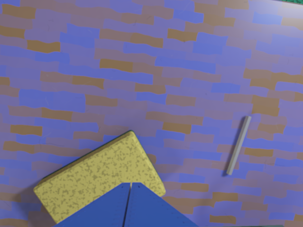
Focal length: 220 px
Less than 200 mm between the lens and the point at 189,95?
No
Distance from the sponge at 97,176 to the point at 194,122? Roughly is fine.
About 119 mm
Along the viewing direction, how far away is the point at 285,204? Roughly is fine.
About 272 mm
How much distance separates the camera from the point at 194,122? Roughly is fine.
About 244 mm
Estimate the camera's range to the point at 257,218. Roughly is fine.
About 271 mm
